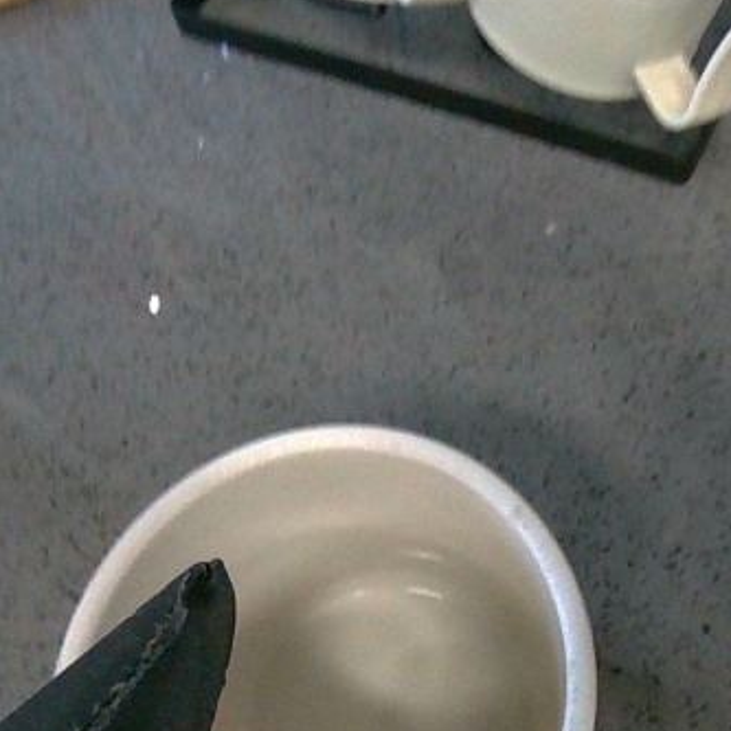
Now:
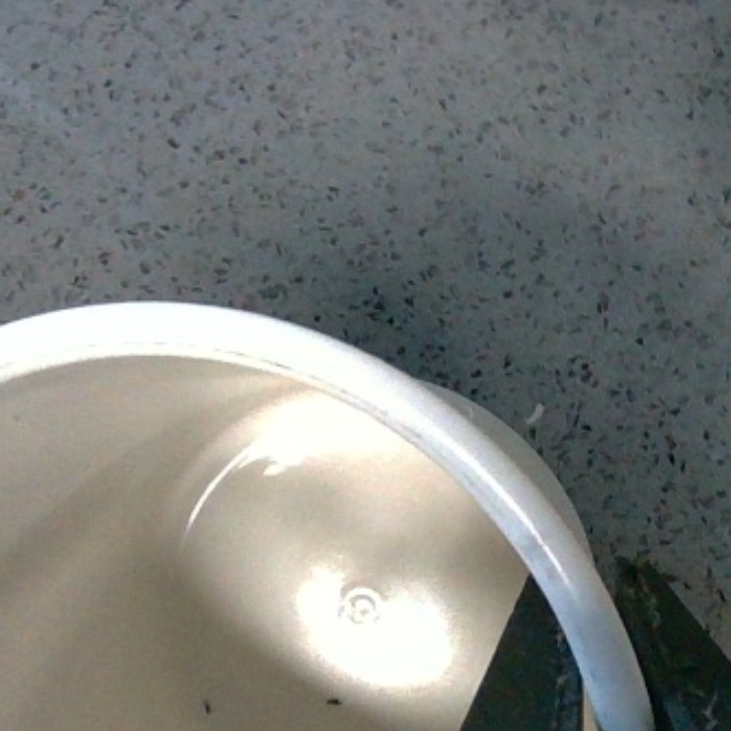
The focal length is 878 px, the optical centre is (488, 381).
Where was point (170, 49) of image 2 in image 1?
[231, 337]
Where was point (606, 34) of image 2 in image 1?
[531, 301]
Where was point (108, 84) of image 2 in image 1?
[188, 362]
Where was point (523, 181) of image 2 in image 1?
[483, 401]
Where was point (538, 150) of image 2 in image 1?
[492, 380]
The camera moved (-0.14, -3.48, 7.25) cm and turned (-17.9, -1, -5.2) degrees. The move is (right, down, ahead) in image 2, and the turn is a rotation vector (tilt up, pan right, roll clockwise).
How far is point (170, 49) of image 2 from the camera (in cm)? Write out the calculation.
Same point in image 1: (231, 337)
Lens distortion: small
Without the rotation = (231, 337) rotated by (17.9, 1, 5.2) degrees = (248, 24)
Disparity in x = 248 − 170 = 78 px
Pixels from centre = 248 − 488 = -240 px
Depth = (focal length × move right − pixels from centre × move ahead) / disparity = (878 × (-0.14) − (-240) × 7.25) / 78 = (-122.92 − (-1740)) / 78 = 1617.08 / 78 = 20.7 cm
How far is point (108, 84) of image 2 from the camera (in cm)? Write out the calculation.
Same point in image 1: (188, 362)
Lens distortion: small
Without the rotation = (188, 362) rotated by (17.9, 1, 5.2) degrees = (203, 49)
Disparity in x = 203 − 108 = 95 px
Pixels from centre = 203 − 488 = -285 px
Depth = (focal length × move right − pixels from centre × move ahead) / disparity = (878 × (-0.14) − (-285) × 7.25) / 95 = (-122.92 − (-2066.25)) / 95 = 1943.33 / 95 = 20.5 cm
